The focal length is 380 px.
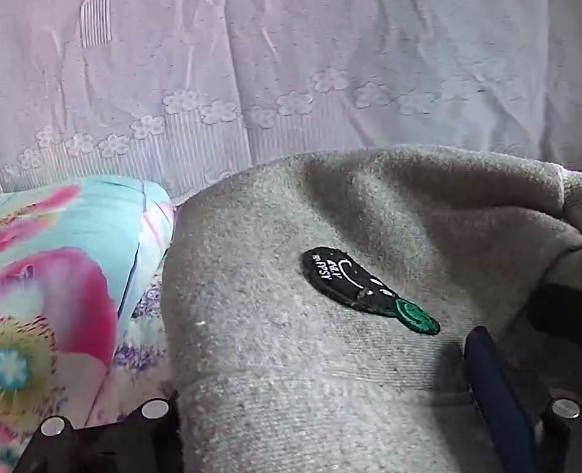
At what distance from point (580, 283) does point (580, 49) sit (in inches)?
23.65

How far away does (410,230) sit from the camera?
150mm

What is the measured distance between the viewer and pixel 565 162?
20.23 inches

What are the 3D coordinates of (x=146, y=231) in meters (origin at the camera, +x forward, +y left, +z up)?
(0.455, 0.185, 0.006)

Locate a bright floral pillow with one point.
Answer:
(7, 316)

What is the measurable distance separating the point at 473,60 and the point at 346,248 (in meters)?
0.46

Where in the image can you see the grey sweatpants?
(338, 390)

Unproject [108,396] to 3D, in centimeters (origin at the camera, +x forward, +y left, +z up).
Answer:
(29.5, 17.5, -14.3)

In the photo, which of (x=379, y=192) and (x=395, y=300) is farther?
(x=379, y=192)

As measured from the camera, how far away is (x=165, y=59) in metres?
0.48

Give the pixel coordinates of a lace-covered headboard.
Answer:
[302, 22]

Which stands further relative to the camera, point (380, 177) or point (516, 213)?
point (380, 177)

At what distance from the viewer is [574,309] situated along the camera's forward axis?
9.9 centimetres

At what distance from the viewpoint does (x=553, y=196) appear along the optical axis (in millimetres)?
132

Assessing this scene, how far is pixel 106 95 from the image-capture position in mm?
487

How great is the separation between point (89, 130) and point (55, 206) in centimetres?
15.0

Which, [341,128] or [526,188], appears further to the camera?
[341,128]

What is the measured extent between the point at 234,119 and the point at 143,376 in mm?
366

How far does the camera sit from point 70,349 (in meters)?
0.26

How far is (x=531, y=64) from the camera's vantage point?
44.2 cm
